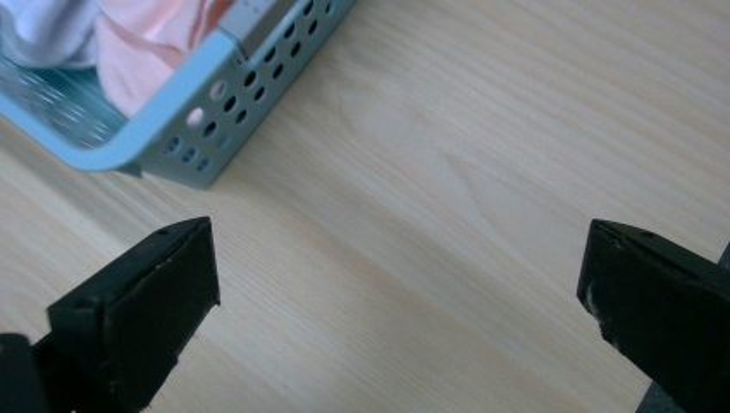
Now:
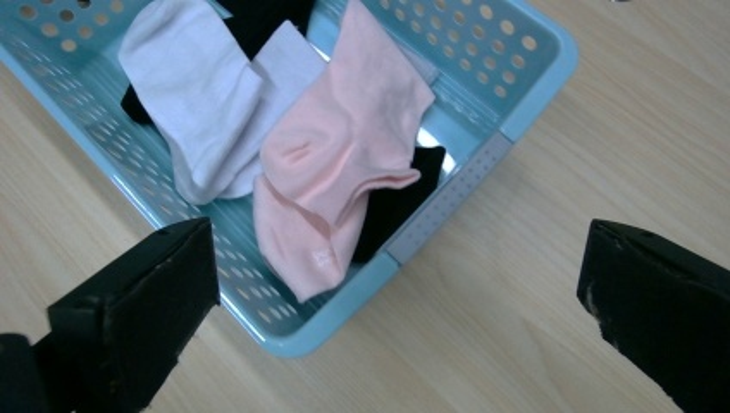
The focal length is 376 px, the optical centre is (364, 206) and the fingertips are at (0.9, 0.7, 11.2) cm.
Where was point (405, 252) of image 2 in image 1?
[242, 22]
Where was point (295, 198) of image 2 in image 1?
[142, 32]
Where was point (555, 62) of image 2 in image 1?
out of view
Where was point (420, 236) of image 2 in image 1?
[259, 1]
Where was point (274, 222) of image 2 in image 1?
[119, 63]
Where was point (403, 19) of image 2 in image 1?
out of view
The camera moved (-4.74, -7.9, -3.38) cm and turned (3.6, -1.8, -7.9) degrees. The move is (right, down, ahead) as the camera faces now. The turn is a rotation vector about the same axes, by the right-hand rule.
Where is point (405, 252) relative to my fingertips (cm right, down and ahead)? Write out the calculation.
Same point in image 1: (242, 22)
Lens distortion: small
With the camera's turn undone = (242, 22) rotated by (-3.6, 1.8, 7.9) degrees = (282, 38)
Disparity in y = 38 - 252 = -214 px
Pixels from centre = 38 - 206 = -168 px
Depth = (focal length * move down - pixels from centre * move ahead) / disparity = (376 * (-7.9) - (-168) * (-3.38)) / (-214) = (-2970.4 - 567.84) / (-214) = -3538.24 / (-214) = 16.5 cm
Right of the camera = (x - centre x) * depth / focal length = (405 - 364) * 16.5 / 376 = 1.8 cm
Down from the camera = (y - centre y) * depth / focal length = (252 - 206) * 16.5 / 376 = 2.0 cm
From the fingertips = (right, down, depth) - fingertips = (1.8, 2.0, 16.5) - (0.9, 0.7, 11.2) = (0.9, 1.3, 5.3) cm
Is that point where the fingertips would close? no
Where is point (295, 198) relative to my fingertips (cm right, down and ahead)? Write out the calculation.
Same point in image 1: (142, 32)
Lens distortion: small
With the camera's turn undone = (142, 32) rotated by (-3.6, 1.8, 7.9) degrees = (187, 36)
Disparity in y = 36 - 198 = -162 px
Pixels from centre = 36 - 206 = -170 px
Depth = (focal length * move down - pixels from centre * move ahead) / disparity = (376 * (-7.9) - (-170) * (-3.38)) / (-162) = (-2970.4 - 574.6) / (-162) = -3545 / (-162) = 21.9 cm
Right of the camera = (x - centre x) * depth / focal length = (295 - 364) * 21.9 / 376 = -4.0 cm
Down from the camera = (y - centre y) * depth / focal length = (198 - 206) * 21.9 / 376 = -0.5 cm
From the fingertips = (right, down, depth) - fingertips = (-4.0, -0.5, 21.9) - (0.9, 0.7, 11.2) = (-4.9, -1.2, 10.7) cm
Is that point where the fingertips would close? no
